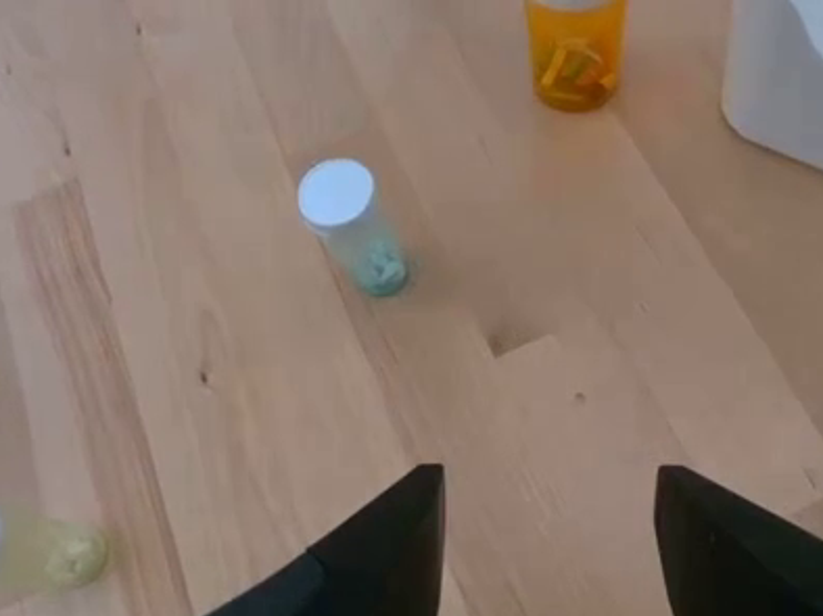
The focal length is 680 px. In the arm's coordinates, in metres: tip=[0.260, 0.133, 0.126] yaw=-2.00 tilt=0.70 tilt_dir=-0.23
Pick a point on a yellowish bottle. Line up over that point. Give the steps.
Yellowish bottle: at (1, 548)
Going straight down, the gripper lands at: (590, 553)
Error right in the picture ≈ -0.179 m
Error up in the picture ≈ -0.003 m
Picture right, in the arm's axes = (cos(yaw), sin(yaw)) = (cos(-2.00), sin(-2.00)) = (-0.416, -0.909)
Picture up, in the arm's axes = (-sin(yaw), cos(yaw)) = (0.909, -0.416)
Move = error right × picture right + error up × picture up = -0.179 × (-0.416, -0.909) + (-0.003) × (0.909, -0.416) = (0.072, 0.164) m
New position = tip + move = (0.260, 0.133) + (0.072, 0.164) = (0.332, 0.297) m
Length of the move = √(0.072² + 0.164²) = 0.179 m
Already lined up (within 0.02 m)? 0.179 ≥ 0.02, so no
